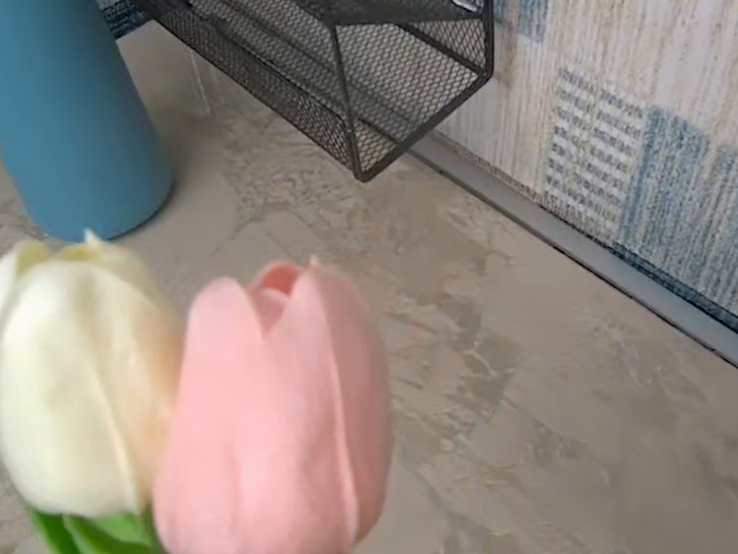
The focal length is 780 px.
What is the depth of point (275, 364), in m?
0.110
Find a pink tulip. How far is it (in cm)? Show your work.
Pixel: (269, 491)
Edge pixels: (172, 422), (389, 422)
Span in pixels = 389 − 172 = 217 px
True span ≈ 3.1 cm
Depth = focal length × true span / span in pixels = 780 × 3.1 / 217 = 11.1 cm
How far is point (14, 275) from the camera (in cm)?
11.5
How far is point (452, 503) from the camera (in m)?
0.430
